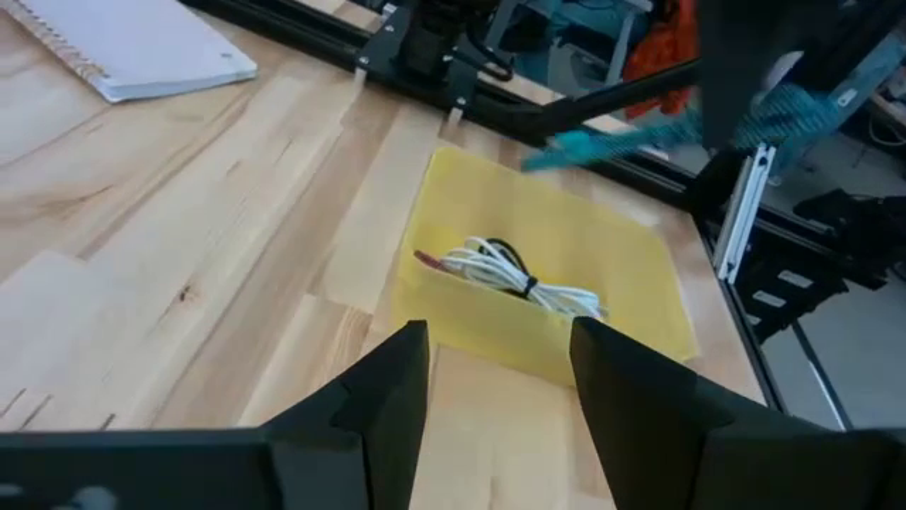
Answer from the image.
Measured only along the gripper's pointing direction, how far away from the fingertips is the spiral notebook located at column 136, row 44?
about 12.1 inches
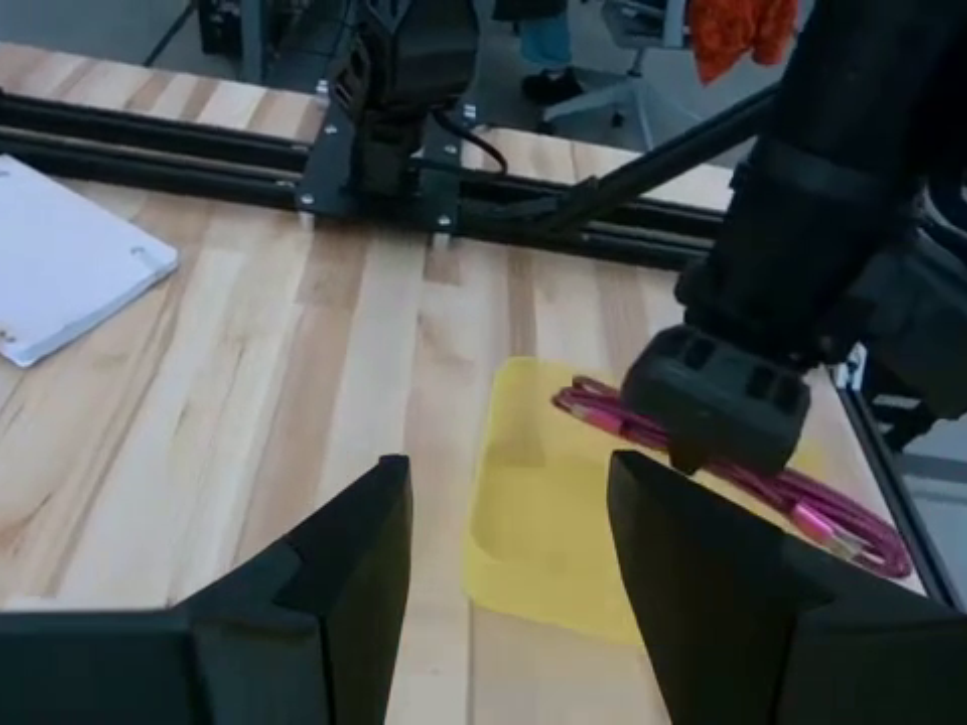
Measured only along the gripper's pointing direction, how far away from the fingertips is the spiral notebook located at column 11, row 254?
about 13.1 inches
